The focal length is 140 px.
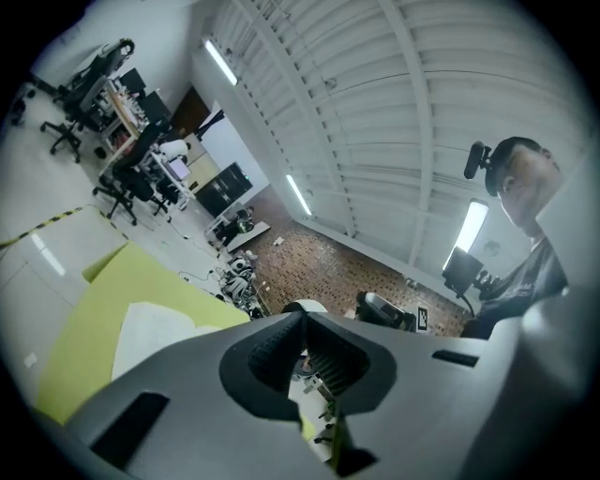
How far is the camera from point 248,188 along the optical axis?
7991mm

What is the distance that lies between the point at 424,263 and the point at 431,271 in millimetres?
202

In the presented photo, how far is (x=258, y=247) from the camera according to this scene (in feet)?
15.456

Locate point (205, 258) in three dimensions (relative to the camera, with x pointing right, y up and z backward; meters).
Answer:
(-1.980, -0.342, -2.565)

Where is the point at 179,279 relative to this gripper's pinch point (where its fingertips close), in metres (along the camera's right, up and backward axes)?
(-0.486, -0.095, -0.330)

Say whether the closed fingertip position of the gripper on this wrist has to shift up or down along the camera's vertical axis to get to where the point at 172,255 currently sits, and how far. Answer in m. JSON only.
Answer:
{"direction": "down", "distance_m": 0.142}

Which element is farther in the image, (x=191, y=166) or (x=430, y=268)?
(x=191, y=166)

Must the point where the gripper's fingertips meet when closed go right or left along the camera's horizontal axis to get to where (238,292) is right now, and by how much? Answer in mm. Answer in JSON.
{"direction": "left", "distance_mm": 1100}

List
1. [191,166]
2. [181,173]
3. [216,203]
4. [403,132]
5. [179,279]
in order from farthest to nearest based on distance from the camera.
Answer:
[216,203], [191,166], [181,173], [403,132], [179,279]

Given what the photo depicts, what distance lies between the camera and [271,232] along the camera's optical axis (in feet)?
16.287

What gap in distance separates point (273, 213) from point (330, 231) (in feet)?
10.054

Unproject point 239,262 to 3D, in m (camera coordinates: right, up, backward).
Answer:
(-1.702, -0.577, -3.613)

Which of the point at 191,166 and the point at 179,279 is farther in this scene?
the point at 191,166

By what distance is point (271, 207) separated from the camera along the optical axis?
6364mm

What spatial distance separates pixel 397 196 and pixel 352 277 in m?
1.701

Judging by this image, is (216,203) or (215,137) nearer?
(215,137)

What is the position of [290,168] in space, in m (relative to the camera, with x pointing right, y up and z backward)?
(-0.330, 1.909, -3.443)

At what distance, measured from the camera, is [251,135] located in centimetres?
295.3

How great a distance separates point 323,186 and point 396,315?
3107 mm

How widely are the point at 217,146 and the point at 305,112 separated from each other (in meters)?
6.226

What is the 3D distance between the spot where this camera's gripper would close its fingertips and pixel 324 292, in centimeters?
287.7

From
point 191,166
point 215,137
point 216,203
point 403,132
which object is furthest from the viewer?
point 216,203

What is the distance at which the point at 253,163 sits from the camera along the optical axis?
7.200m

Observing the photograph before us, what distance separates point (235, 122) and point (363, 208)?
367.9cm

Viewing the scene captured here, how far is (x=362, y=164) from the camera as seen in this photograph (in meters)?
1.906

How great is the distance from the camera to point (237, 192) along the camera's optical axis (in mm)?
7731

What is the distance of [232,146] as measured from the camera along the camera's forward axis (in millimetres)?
5853
